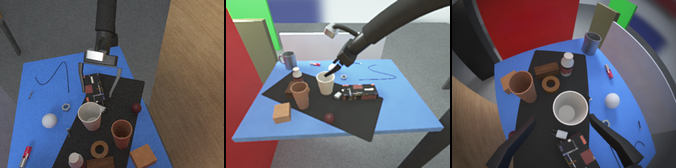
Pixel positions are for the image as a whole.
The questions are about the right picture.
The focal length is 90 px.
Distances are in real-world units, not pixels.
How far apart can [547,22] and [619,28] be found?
45.9cm

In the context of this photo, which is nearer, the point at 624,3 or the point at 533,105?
the point at 533,105

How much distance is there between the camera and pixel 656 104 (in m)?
0.352

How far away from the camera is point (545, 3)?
1.168ft

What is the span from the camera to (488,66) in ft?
3.287

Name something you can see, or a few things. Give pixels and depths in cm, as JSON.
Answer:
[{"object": "bolt", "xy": [588, 97], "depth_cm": 31.6}, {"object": "block", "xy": [547, 70], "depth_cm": 31.5}, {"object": "plug", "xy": [561, 134], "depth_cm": 24.5}, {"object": "bottle", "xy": [567, 64], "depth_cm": 29.6}, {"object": "box", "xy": [577, 152], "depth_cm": 20.9}, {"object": "cup", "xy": [570, 107], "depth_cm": 29.7}]

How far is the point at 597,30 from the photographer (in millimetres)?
1160

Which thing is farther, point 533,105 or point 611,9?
point 611,9

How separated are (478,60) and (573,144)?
140.0cm

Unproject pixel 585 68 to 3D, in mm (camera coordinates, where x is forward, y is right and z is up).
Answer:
(383, 94, 65)

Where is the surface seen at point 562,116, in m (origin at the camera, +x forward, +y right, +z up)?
(0.282, -0.005, -0.105)

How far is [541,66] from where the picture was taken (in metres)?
0.321

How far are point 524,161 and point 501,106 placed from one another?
209 millimetres

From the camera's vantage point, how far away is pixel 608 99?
284 mm

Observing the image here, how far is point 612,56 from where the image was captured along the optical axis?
1.971ft

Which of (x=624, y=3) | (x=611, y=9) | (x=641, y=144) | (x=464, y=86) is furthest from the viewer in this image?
(x=624, y=3)

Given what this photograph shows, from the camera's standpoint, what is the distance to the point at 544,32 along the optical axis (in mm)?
539

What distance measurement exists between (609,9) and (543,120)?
1.326m
